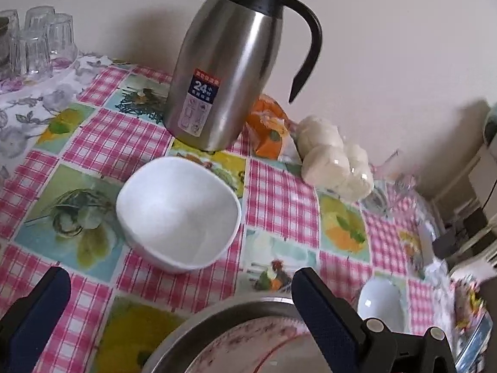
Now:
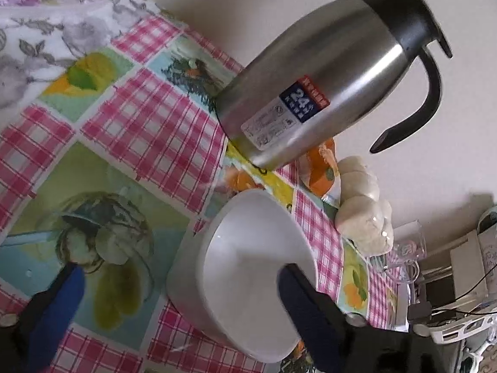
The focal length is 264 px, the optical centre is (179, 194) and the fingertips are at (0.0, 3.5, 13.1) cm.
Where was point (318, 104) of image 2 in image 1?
[213, 84]
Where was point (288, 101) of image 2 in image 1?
[195, 92]
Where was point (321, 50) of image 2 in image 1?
[207, 44]
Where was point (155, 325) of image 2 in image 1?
[121, 265]
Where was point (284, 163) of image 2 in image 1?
[229, 141]
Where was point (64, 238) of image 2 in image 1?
[57, 218]
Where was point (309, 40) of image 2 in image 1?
[193, 43]
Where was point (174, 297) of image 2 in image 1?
[132, 245]
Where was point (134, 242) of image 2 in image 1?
[103, 214]
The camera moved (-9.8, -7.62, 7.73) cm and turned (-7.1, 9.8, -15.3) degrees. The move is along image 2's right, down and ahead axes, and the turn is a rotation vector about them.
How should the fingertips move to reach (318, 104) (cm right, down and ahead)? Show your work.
Match in image 1: (213, 84)
Lens distortion: too large to triangulate
Depth by eye ≈ 21.0 cm
Right of the camera ≈ 13.0 cm
Down from the camera ≈ -8.4 cm
From the fingertips = (right, down, depth) - fingertips = (13.0, -8.4, 21.0) - (0.0, 3.5, 13.1) = (13.0, -11.9, 7.9) cm
Would closing now pinch that exact spot? no
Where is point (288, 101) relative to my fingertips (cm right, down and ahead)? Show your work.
Match in image 1: (195, 92)
Lens distortion: too large to triangulate
Depth by eye ≈ 22.5 cm
Right of the camera ≈ 10.5 cm
Down from the camera ≈ -8.9 cm
From the fingertips = (right, down, depth) - fingertips = (10.5, -8.9, 22.5) - (0.0, 3.5, 13.1) = (10.5, -12.4, 9.4) cm
Would closing now pinch that exact spot? no
